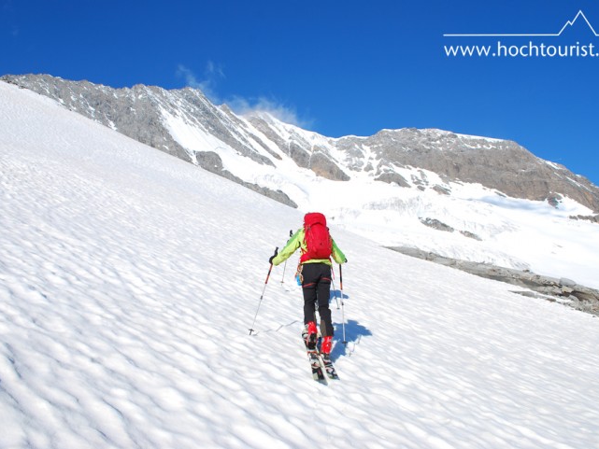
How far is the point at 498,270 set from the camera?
26627mm

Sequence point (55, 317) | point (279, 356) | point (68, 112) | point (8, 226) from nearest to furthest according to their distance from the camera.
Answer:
point (55, 317) < point (279, 356) < point (8, 226) < point (68, 112)

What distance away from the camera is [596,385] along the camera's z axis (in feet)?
31.0

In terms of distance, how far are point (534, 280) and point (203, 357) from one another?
24.7 m

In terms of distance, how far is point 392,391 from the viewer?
6.07 m

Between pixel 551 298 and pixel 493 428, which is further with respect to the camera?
pixel 551 298

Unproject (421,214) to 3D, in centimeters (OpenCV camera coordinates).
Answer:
(2061, -172, 6816)

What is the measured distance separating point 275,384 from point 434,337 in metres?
6.16

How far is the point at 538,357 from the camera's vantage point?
1060cm

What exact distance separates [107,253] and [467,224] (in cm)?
6726

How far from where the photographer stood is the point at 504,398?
281 inches

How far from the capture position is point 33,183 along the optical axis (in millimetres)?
13705

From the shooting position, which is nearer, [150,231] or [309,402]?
[309,402]

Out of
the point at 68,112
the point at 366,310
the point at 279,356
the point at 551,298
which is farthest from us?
the point at 68,112

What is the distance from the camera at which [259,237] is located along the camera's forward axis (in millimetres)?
18288

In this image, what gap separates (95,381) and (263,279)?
7279mm

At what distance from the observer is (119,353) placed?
15.1ft

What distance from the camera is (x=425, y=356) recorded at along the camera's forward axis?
837cm

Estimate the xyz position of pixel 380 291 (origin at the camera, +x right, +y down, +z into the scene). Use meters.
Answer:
(2.77, 2.30, 13.76)

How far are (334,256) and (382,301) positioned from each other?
6.07m

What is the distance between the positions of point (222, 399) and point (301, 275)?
2.60 metres

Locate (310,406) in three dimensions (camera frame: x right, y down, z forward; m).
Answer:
(0.13, 2.21, 4.86)

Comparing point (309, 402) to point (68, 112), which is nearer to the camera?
point (309, 402)
